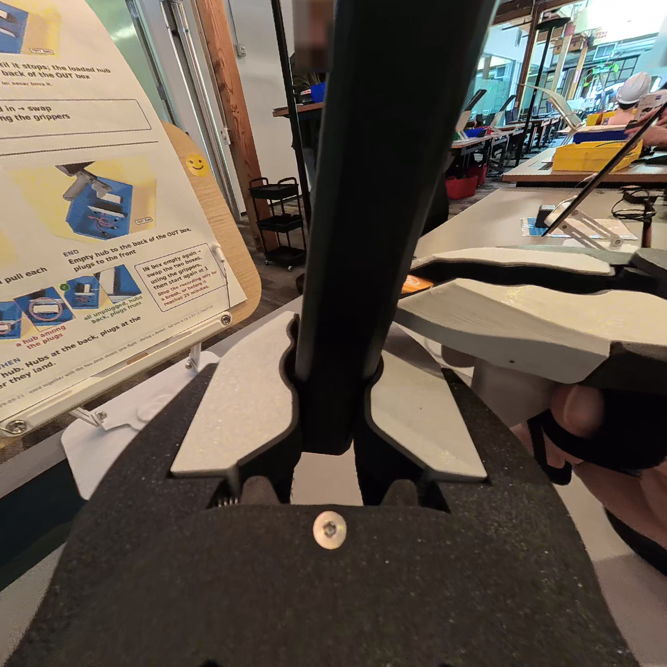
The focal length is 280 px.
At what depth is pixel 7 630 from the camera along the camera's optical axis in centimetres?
23.0

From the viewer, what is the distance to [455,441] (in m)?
0.07

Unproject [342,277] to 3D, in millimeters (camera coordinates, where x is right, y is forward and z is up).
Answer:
(2, 63, 13)

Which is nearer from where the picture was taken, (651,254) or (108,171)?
(651,254)

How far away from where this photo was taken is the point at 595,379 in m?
0.07

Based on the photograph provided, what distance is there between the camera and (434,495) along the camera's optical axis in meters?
0.06

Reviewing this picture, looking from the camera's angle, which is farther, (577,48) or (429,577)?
(577,48)

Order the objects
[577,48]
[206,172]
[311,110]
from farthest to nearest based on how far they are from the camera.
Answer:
[577,48]
[311,110]
[206,172]

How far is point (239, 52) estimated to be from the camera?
395.1 cm

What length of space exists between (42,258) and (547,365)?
14.11 inches

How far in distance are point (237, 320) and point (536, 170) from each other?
6.374ft

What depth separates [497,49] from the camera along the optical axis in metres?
4.98

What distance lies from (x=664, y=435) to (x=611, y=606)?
0.25 m

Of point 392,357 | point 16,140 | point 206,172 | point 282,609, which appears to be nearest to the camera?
point 282,609

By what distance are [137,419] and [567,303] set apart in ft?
1.57

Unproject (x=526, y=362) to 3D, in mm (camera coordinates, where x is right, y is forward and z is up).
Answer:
(55, 79, -8)

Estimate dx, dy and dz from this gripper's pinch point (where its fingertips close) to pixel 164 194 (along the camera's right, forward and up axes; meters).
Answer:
(-0.181, 0.158, 0.141)

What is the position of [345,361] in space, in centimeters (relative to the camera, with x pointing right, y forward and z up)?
(0.3, 7.6, -0.8)

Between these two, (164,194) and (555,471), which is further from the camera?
(164,194)

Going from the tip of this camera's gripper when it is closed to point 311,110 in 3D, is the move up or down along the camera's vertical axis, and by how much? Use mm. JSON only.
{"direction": "up", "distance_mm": 1654}

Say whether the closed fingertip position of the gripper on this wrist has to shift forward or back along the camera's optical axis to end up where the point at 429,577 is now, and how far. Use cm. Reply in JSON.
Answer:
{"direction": "back", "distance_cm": 10.0}

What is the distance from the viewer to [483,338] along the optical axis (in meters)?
0.08

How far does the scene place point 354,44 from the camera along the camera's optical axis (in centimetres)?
4.2

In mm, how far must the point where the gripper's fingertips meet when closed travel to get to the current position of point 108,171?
289

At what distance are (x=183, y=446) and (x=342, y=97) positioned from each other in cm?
7.8

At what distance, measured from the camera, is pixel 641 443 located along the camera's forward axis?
0.273 feet

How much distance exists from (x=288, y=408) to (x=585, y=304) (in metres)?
0.09
